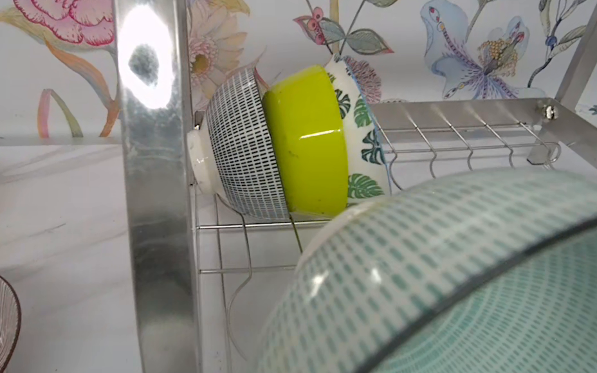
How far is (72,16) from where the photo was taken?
1.423 ft

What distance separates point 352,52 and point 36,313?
1.337 ft

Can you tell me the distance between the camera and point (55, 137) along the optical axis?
499 mm

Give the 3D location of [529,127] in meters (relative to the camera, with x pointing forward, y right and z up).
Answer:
(0.472, 0.232, 0.059)

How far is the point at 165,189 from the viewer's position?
13.4 centimetres

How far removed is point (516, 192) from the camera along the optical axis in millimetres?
72

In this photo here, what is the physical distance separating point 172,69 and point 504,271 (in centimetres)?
10.5

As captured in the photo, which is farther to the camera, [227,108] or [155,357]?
[227,108]

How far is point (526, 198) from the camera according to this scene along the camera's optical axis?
0.230 feet

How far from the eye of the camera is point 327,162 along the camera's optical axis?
0.29 meters

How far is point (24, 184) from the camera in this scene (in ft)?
1.30

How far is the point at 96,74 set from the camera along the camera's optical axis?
18.50 inches

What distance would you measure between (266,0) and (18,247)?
333 mm

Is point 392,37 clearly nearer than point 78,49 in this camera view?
No

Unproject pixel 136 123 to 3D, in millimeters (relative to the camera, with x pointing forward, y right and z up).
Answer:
(129, -51, 19)

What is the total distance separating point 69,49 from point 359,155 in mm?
356

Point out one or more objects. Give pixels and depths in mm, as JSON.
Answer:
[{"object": "leg", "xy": [154, 191], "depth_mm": 133}]

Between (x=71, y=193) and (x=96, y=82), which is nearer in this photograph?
(x=71, y=193)
